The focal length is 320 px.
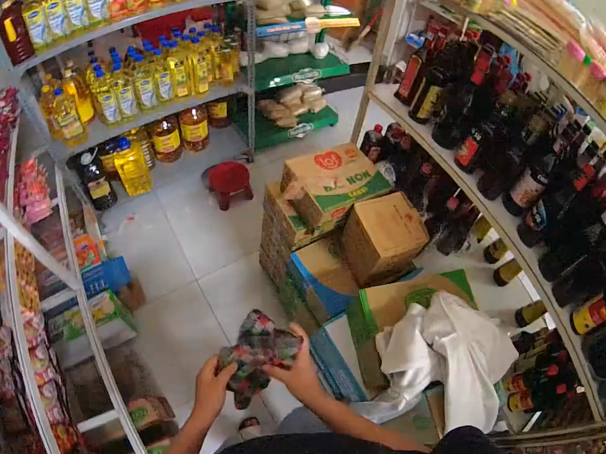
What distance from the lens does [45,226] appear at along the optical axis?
1131 millimetres

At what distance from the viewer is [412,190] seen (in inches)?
42.01

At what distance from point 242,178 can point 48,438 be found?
4.909 ft

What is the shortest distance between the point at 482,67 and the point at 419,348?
740mm

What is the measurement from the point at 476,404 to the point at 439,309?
241mm

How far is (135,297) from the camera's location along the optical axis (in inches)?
50.88

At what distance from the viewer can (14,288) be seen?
44.4cm

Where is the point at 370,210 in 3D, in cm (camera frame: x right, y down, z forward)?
(19.2, -4.8, 87.9)

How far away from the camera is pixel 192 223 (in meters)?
1.570

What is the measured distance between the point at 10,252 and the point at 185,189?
4.007ft

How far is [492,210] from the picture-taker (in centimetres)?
72.7

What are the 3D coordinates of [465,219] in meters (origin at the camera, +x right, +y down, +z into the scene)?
(0.630, -0.040, 1.099)

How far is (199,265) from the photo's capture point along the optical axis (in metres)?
1.450

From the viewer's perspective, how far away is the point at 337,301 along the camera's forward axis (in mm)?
894

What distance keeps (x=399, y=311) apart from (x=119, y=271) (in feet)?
3.449

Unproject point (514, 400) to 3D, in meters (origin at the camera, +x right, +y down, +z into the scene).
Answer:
(0.747, 0.556, 0.772)

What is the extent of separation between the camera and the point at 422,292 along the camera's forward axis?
780mm

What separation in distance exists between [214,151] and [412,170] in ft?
3.645
